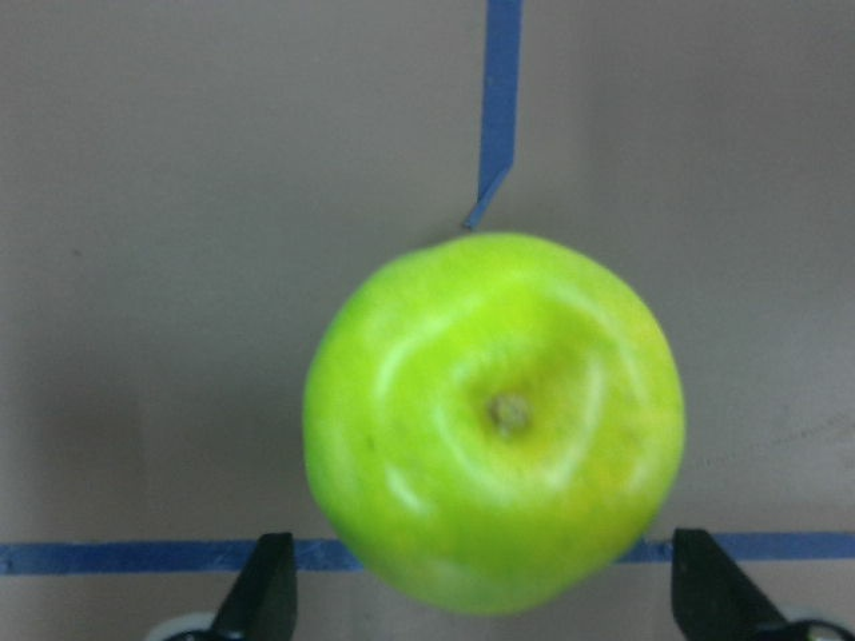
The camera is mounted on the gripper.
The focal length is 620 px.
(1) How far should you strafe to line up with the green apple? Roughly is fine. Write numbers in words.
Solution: two millimetres to the right
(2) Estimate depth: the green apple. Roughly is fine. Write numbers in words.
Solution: one hundred thirty-six millimetres
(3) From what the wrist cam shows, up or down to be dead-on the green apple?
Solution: up
